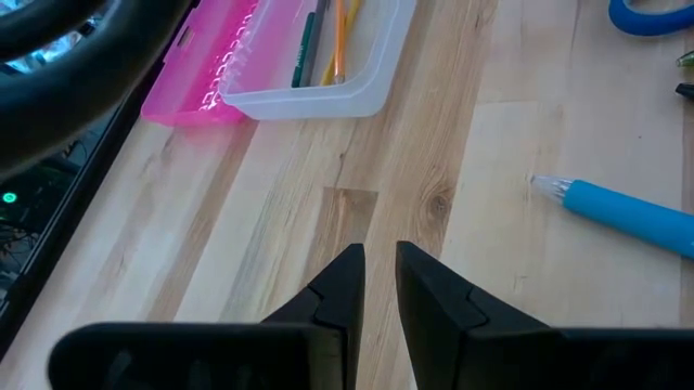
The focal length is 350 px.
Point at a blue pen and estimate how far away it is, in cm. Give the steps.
Location: (635, 217)
Edges: (609, 226), (622, 194)
Span in the image = √((622 - 609)² + (226 - 194)²) = 35 px
Real span ≈ 1.3 cm
Distance from the camera = focal length · real span / span in the image = 350 · 1.3 / 35 = 13.0 cm
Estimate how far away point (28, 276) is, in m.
0.357
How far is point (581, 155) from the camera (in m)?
0.158
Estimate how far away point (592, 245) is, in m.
0.142
